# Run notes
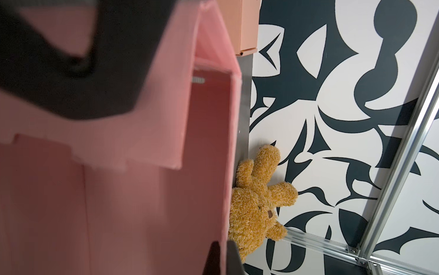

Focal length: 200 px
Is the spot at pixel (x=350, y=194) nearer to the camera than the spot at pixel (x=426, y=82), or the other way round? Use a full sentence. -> Of the two, the spot at pixel (x=426, y=82) and the spot at pixel (x=350, y=194), the one nearest the camera is the spot at pixel (x=426, y=82).
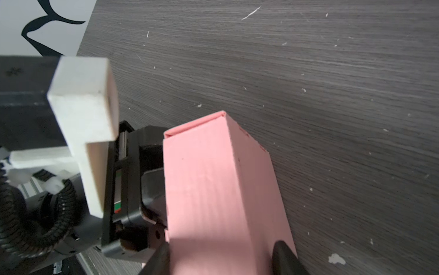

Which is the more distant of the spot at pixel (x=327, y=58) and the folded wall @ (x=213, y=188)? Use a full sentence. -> Out of the spot at pixel (x=327, y=58) and the folded wall @ (x=213, y=188), the one further from the camera is the spot at pixel (x=327, y=58).
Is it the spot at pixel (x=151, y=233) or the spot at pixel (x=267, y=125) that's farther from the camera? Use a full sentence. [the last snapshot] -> For the spot at pixel (x=151, y=233) versus the spot at pixel (x=267, y=125), the deeper object is the spot at pixel (x=267, y=125).
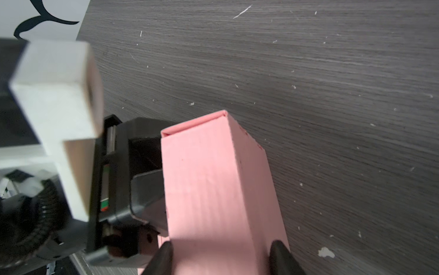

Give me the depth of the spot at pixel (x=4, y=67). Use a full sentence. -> The z-distance from the camera to the spot at pixel (x=4, y=67) is 6.5 centimeters.
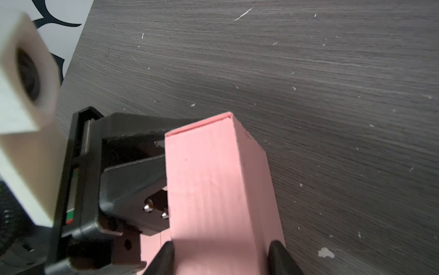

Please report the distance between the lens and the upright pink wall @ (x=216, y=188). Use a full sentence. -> The camera depth at the upright pink wall @ (x=216, y=188) is 9.0 centimeters.
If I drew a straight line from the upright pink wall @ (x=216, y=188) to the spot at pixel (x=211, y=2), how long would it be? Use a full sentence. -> Taking depth into account, the upright pink wall @ (x=216, y=188) and the spot at pixel (x=211, y=2) are 26.1 centimeters apart.
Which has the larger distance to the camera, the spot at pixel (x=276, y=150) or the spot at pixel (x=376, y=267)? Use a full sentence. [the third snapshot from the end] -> Comparing the spot at pixel (x=276, y=150) with the spot at pixel (x=376, y=267), the object at greater depth is the spot at pixel (x=276, y=150).
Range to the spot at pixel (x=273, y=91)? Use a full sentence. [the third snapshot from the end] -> From where the picture was taken, the spot at pixel (x=273, y=91) is about 19.8 centimeters away.
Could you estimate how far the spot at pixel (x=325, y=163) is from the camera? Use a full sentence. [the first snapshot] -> The spot at pixel (x=325, y=163) has a depth from the camera of 61.0 centimeters.
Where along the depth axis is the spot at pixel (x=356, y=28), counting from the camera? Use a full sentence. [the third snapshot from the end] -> The spot at pixel (x=356, y=28) has a depth from the camera of 16.9 centimeters.
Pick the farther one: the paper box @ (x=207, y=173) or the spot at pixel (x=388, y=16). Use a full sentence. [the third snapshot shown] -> Between the paper box @ (x=207, y=173) and the spot at pixel (x=388, y=16), the greater distance from the camera belongs to the spot at pixel (x=388, y=16).
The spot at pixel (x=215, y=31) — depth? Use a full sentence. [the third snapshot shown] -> The photo places the spot at pixel (x=215, y=31) at a depth of 24.8 centimeters.
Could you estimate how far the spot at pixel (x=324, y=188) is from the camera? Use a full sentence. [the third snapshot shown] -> From the lens, the spot at pixel (x=324, y=188) is about 15.7 centimeters away.
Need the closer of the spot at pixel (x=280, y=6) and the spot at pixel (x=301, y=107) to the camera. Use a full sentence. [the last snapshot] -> Between the spot at pixel (x=280, y=6) and the spot at pixel (x=301, y=107), the one that comes first in depth is the spot at pixel (x=301, y=107).
